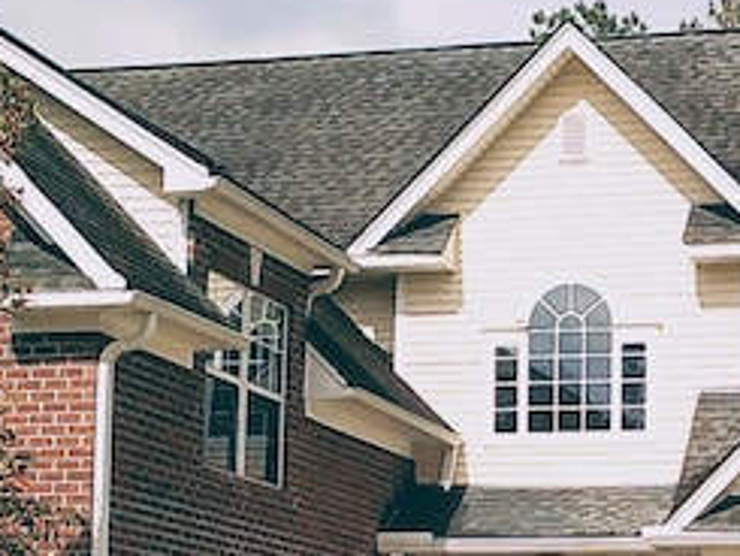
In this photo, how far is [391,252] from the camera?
2543 cm

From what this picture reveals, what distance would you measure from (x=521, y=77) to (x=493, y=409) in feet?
11.4

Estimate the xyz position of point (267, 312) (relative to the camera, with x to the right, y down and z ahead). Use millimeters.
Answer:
(-918, 311, 21631)

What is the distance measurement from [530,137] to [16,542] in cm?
1086

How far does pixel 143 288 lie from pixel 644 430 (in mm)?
8165

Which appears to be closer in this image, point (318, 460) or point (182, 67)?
point (318, 460)

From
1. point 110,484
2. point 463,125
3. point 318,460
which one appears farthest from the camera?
point 463,125

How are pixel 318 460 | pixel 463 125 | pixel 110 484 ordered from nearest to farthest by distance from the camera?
pixel 110 484, pixel 318 460, pixel 463 125

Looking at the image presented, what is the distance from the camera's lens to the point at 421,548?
23828mm

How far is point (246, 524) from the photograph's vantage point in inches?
818

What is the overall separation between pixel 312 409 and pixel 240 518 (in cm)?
194

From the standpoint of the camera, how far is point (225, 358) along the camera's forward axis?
20706 millimetres

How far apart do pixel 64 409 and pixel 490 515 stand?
712 centimetres

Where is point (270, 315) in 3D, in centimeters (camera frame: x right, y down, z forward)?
(-89, 34, 2168)

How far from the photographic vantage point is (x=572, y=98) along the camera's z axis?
84.3 ft

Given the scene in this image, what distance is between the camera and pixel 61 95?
20.1m

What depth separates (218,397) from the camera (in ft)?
67.2

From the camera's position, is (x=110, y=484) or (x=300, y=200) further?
(x=300, y=200)

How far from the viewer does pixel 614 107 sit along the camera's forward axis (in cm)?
2547

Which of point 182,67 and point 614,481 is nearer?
point 614,481

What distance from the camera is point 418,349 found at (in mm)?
25618

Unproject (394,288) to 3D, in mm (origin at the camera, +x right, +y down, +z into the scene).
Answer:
(259, 115, 25990)

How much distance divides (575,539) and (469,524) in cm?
118
